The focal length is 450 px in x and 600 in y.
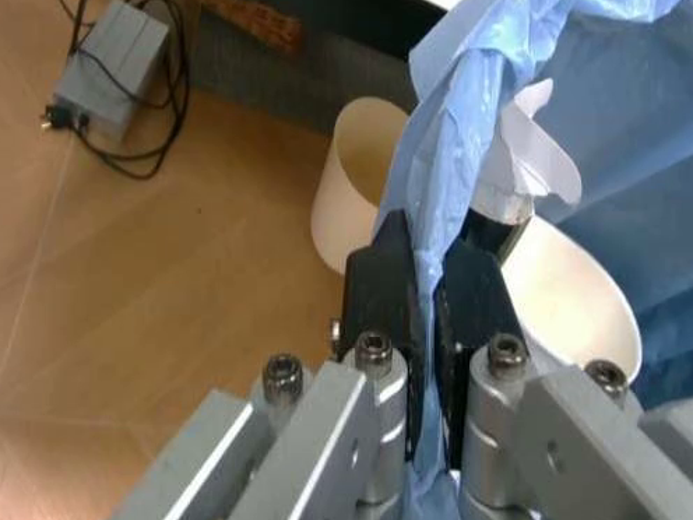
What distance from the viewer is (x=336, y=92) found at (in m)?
1.109

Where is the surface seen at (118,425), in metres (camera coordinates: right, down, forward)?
(-0.382, 0.208, 0.792)

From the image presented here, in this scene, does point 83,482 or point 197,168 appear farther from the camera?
point 197,168

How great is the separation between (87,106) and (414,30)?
898mm

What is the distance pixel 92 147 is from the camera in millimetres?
944

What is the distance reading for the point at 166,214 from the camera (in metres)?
0.956

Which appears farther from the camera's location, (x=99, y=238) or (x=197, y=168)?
(x=197, y=168)

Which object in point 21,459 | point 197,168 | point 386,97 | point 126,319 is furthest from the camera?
point 386,97

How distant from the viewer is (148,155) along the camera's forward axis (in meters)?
0.987

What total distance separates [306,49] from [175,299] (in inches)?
21.60

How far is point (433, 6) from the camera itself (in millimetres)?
221

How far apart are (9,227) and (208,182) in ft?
1.166

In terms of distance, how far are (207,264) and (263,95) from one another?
1.178 feet

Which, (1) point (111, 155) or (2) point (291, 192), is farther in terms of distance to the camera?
(2) point (291, 192)

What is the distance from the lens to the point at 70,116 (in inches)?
37.14

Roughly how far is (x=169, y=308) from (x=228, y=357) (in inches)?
5.15

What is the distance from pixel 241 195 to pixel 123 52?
0.333 meters

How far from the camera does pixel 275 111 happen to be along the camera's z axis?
1141 millimetres

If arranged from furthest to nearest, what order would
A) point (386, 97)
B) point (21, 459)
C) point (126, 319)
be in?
point (386, 97) > point (126, 319) > point (21, 459)

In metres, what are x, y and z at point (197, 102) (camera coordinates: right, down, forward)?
(-0.348, -0.278, 1.080)

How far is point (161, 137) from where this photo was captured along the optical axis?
1014mm

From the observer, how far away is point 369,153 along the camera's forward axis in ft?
3.380

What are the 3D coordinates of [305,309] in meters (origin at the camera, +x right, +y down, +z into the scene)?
(-0.087, 0.079, 0.988)
